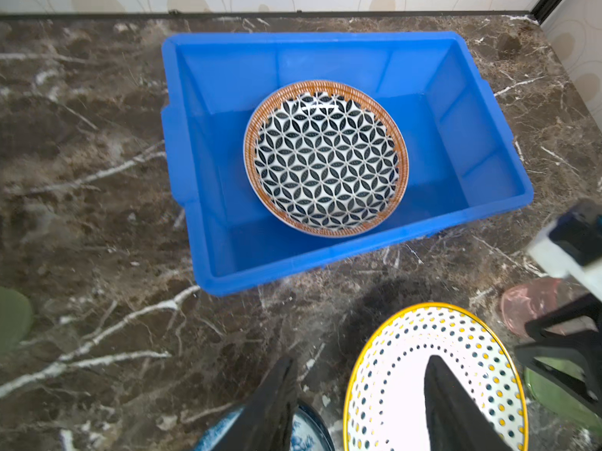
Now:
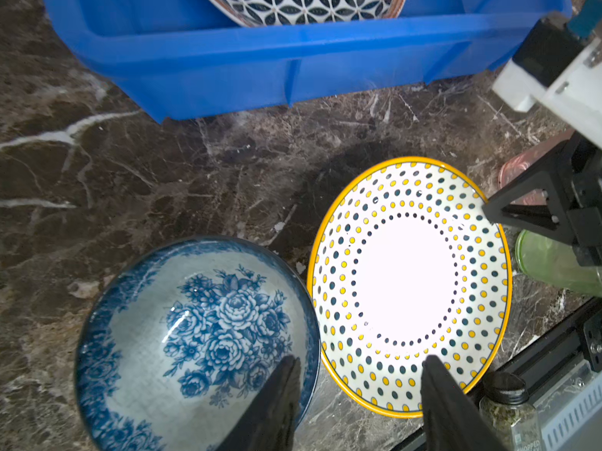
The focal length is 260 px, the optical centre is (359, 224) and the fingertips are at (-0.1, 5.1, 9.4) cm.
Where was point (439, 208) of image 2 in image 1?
[453, 338]
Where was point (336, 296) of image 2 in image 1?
[366, 425]
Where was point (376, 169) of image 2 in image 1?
[397, 316]
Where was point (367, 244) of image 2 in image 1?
[391, 375]
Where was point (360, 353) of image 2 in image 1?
out of view
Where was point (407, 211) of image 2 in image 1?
[424, 342]
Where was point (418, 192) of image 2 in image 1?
[434, 326]
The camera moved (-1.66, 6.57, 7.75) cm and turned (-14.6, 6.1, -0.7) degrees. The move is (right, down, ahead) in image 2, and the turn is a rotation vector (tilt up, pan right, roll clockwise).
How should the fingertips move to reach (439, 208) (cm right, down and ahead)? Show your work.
Same point in image 1: (453, 338)
Lens distortion: small, but non-square pixels can throw off triangulation
Depth by eye ≈ 26.6 cm
Right of the camera = (x - centre x) * depth / focal length = (439 - 359) * 26.6 / 260 = 8.2 cm
Down from the camera = (y - centre y) * depth / focal length = (208 - 224) * 26.6 / 260 = -1.6 cm
From the fingertips = (right, down, depth) - fingertips = (8.2, -1.6, 26.6) - (-0.1, 5.1, 9.4) = (8.3, -6.7, 17.2) cm
Would the fingertips close on that exact spot? no
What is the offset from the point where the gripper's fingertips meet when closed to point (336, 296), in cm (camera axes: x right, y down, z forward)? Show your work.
Same point in image 1: (366, 425)
Lens distortion: small, but non-square pixels can throw off triangulation
Depth by eye ≈ 22.4 cm
Right of the camera ≈ -2.0 cm
Down from the camera ≈ 5.8 cm
From the fingertips = (right, down, depth) - fingertips = (-2.0, 5.8, 22.4) - (-0.1, 5.1, 9.4) = (-1.9, 0.7, 13.0) cm
Would the fingertips close on that exact spot? no
